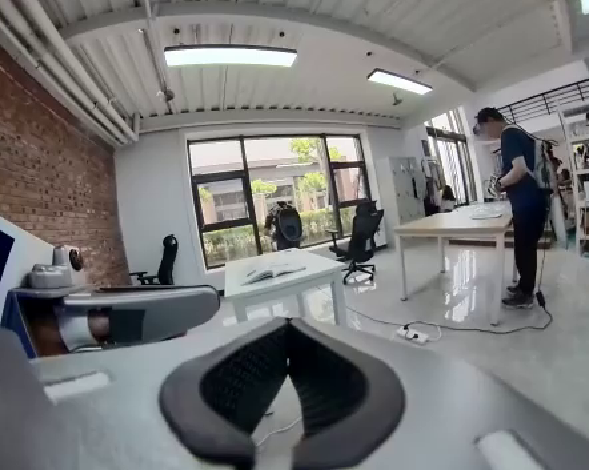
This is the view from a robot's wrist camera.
1. Say which is more distant from the camera: the book near column 272, row 272 or the point at column 361, row 84.
The point at column 361, row 84
2. From where the camera stands, is the point at column 244, row 264 or the point at column 233, row 123 closer?
The point at column 244, row 264
3. How far is the point at column 443, row 163 located from the book near column 272, row 272?
20.2ft
4. How far is the point at column 233, row 123 from the point at column 361, row 84?
7.2ft
5. How far does the camera sit from the point at column 443, row 163?
15.6ft
6. The point at column 251, row 92 is how far from the camera?
8.1ft
7. Estimate the camera's range to the point at column 209, row 112.
8.9ft
8. camera to the point at column 217, row 254 distance pls
10.8ft
